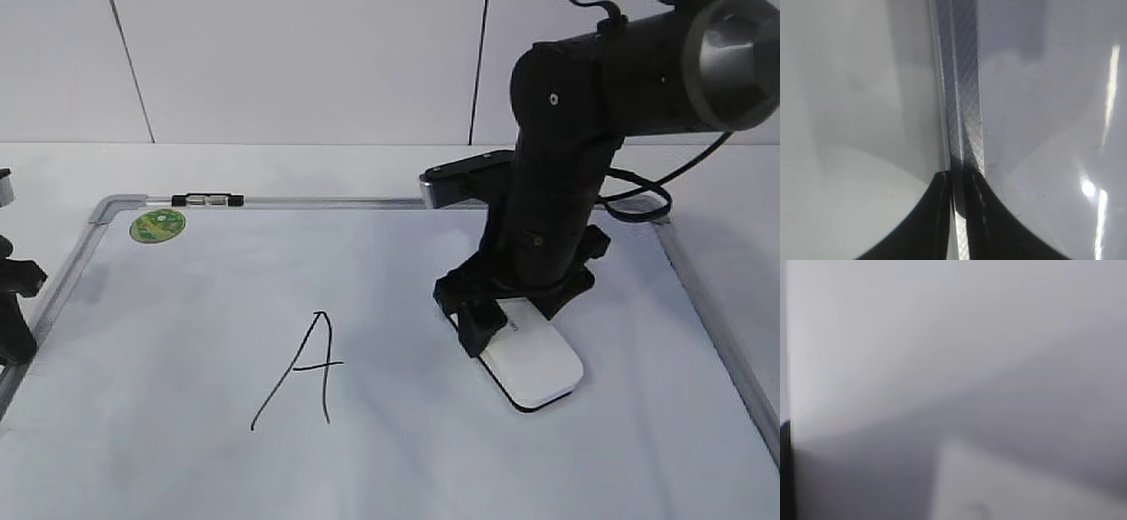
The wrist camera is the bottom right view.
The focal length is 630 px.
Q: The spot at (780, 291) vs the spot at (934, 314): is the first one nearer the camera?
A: no
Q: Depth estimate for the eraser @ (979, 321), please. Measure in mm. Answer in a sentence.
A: The eraser @ (979, 321) has a depth from the camera of 95 mm.
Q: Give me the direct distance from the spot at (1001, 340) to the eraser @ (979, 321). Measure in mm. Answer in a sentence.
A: Between the spot at (1001, 340) and the eraser @ (979, 321), the distance is 5 mm.
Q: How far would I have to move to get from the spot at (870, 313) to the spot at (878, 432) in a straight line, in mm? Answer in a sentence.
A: The distance from the spot at (870, 313) to the spot at (878, 432) is 19 mm.
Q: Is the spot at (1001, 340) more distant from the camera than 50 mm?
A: yes
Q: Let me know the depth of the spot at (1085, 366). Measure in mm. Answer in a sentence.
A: The camera is separated from the spot at (1085, 366) by 96 mm.
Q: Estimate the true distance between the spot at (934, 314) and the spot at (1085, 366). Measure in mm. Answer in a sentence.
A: Taking depth into account, the spot at (934, 314) and the spot at (1085, 366) are 24 mm apart.
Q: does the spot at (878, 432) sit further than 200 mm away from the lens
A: no
